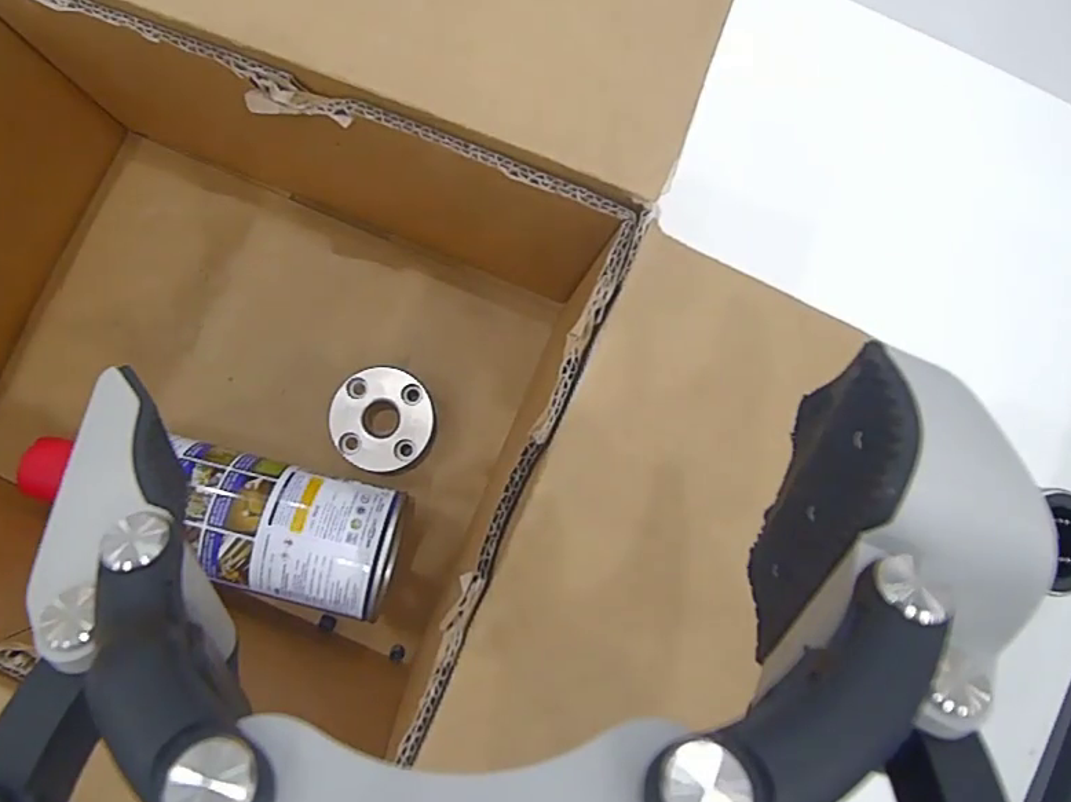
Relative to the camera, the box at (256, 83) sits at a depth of 250 mm.
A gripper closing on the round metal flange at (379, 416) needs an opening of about 57 mm.
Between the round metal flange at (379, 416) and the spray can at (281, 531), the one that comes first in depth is the spray can.
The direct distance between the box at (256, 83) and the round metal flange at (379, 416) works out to 184 mm.
